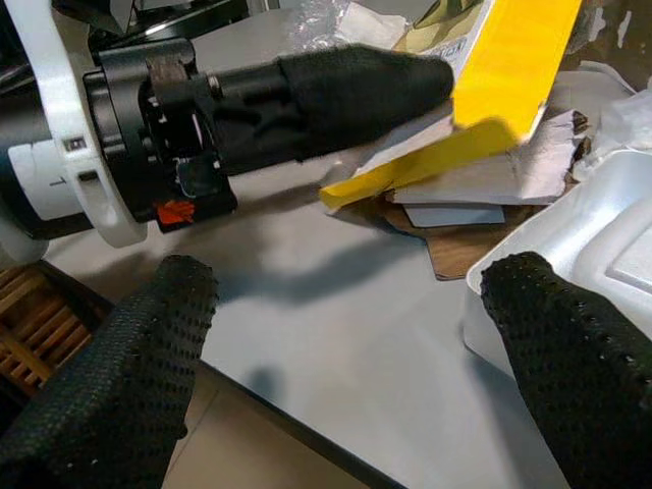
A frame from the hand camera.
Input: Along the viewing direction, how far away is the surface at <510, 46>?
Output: Around 5.9 in.
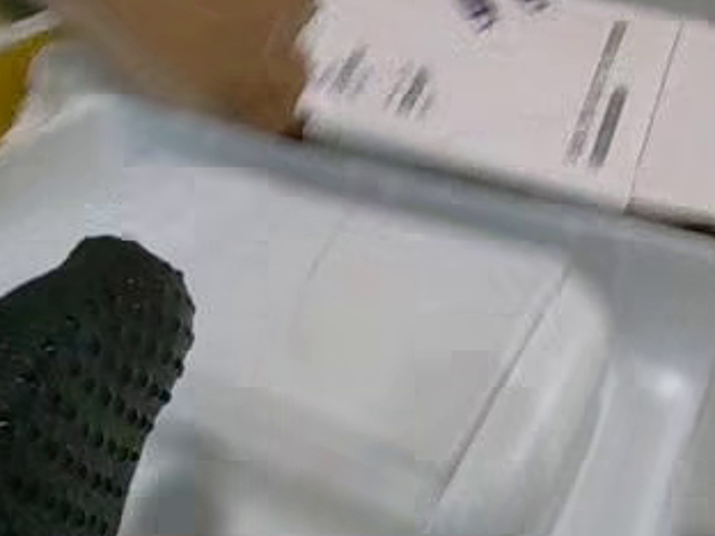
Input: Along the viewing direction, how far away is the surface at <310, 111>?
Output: Around 7.6 in.
